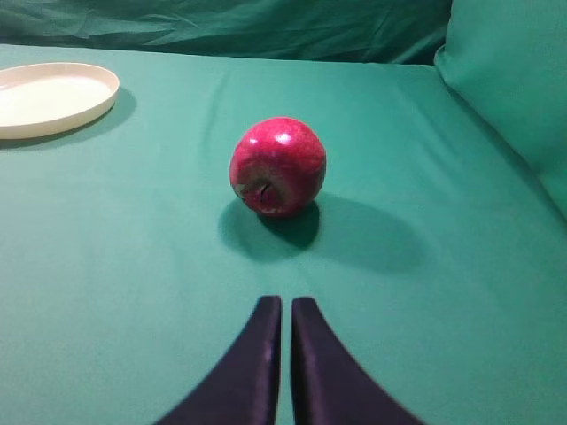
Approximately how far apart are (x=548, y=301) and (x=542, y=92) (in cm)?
21.8

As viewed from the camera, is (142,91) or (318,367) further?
(142,91)

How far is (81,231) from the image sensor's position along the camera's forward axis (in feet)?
1.15

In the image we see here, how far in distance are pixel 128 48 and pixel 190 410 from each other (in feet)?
2.43

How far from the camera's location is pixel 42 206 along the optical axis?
37.5cm

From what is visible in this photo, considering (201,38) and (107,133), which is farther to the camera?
(201,38)

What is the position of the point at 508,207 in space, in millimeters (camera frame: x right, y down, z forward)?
(201, -1, 388)

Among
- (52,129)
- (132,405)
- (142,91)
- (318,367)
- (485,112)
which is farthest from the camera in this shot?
(142,91)

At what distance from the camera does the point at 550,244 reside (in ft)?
1.14

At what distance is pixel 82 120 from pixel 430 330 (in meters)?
0.41

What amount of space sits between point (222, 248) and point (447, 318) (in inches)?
6.62

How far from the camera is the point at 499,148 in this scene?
0.47 meters

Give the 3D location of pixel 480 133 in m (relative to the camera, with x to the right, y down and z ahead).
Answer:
(0.229, -0.087, 0.503)

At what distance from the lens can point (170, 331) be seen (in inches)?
10.80

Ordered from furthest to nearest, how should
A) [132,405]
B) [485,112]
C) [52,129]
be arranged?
[485,112], [52,129], [132,405]

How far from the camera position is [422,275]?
31.9 cm

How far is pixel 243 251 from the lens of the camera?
1.099 feet

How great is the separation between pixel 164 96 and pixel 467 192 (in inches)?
15.31

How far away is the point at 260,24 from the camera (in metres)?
0.68

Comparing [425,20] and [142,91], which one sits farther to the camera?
[425,20]

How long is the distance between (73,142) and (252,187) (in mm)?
246

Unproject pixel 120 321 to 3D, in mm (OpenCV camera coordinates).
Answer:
(-102, 72, 280)

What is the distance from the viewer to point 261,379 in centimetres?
7.8
